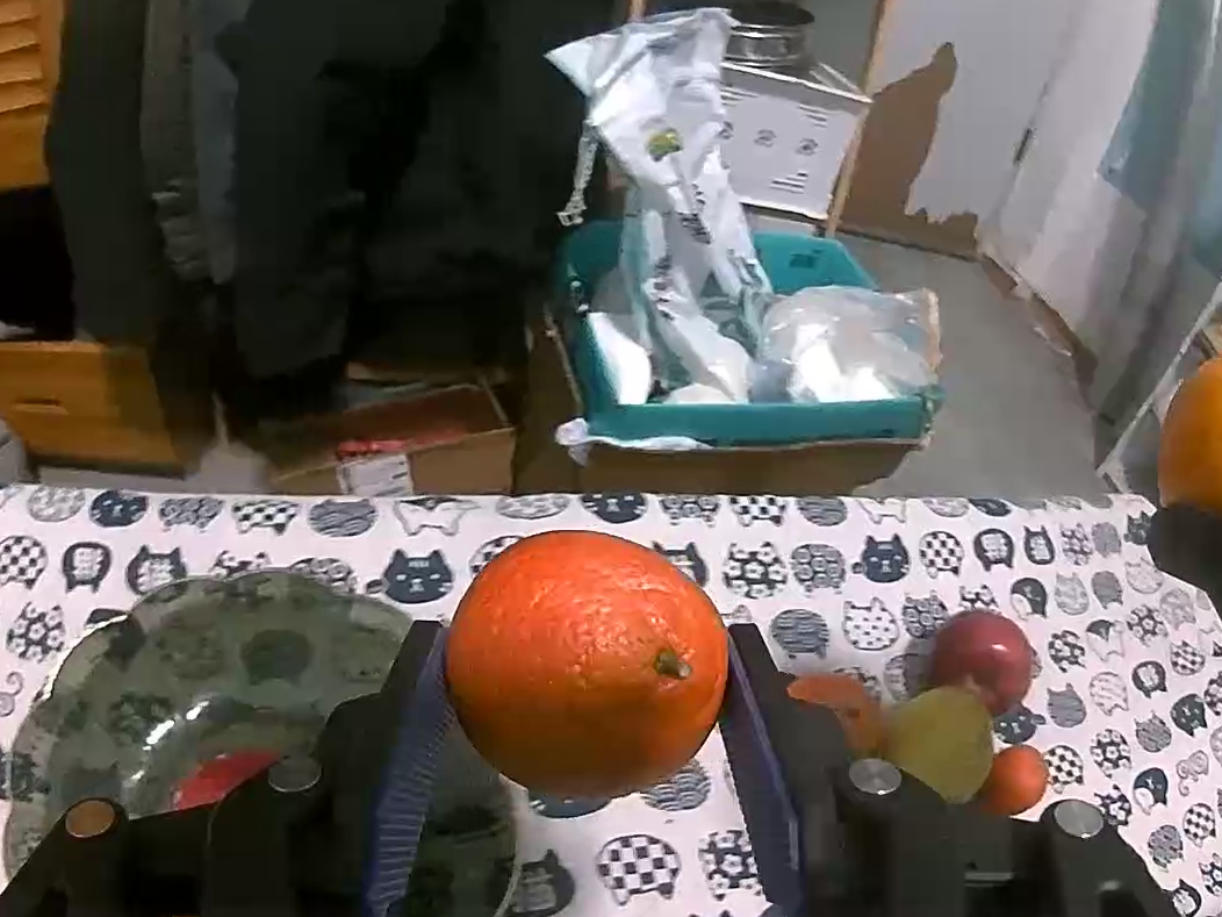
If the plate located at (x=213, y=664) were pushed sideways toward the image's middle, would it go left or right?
Right
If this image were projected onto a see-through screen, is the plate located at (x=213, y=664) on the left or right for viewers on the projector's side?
Left
